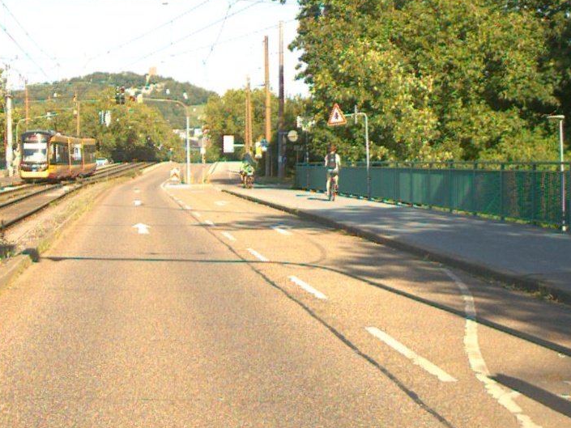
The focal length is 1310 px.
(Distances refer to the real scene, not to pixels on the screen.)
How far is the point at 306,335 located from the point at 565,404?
3583 mm

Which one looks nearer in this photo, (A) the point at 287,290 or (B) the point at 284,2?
(A) the point at 287,290

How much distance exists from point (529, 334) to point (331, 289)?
448 centimetres

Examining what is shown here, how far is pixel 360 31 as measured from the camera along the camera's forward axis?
227 ft

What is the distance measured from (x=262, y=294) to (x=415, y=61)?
5266 centimetres

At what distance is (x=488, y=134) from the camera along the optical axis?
221 feet

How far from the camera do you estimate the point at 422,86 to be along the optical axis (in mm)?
62556

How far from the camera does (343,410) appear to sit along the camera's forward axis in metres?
8.44

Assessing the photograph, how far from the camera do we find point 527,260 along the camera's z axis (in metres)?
19.8

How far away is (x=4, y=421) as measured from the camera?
302 inches

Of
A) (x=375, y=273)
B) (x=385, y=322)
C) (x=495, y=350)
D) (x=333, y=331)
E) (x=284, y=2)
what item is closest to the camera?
(x=495, y=350)

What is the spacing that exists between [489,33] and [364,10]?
304 inches

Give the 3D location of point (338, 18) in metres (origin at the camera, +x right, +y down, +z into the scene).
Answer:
(2.91, -10.38, 72.84)

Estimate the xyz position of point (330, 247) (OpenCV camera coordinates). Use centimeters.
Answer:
(87, 61, 2554)

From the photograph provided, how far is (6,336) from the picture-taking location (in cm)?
1141

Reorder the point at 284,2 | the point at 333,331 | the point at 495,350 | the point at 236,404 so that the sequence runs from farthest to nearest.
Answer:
the point at 284,2 → the point at 333,331 → the point at 495,350 → the point at 236,404

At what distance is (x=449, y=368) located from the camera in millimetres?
10213

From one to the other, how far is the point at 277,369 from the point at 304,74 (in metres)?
60.7

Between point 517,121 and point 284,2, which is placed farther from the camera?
point 284,2

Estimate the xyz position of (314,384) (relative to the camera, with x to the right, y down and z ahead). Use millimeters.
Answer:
(204, 1161, 9440)

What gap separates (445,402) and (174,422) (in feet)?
6.53

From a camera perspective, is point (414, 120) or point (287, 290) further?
point (414, 120)

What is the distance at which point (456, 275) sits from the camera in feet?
64.1
